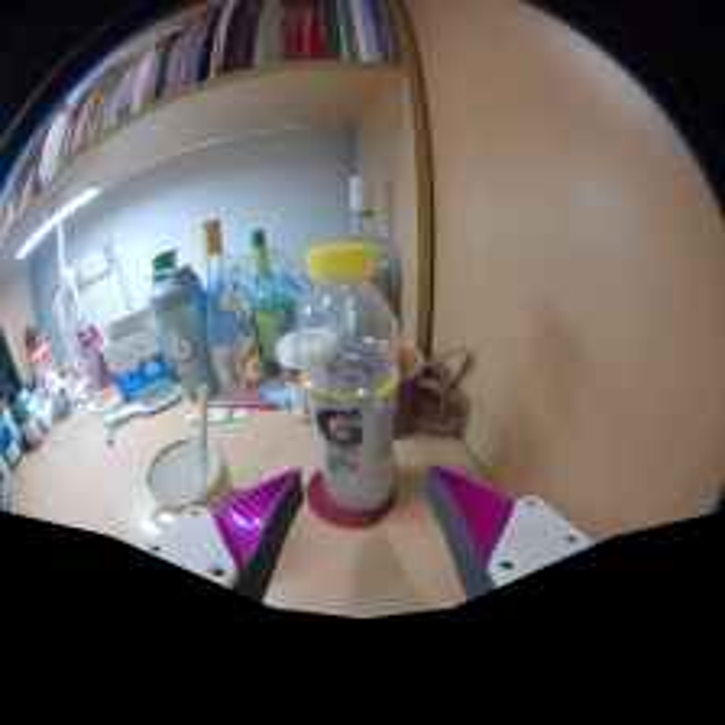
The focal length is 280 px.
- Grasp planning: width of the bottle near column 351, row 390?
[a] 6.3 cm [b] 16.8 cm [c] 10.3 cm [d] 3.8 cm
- a
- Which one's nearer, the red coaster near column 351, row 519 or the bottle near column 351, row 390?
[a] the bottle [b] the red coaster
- a
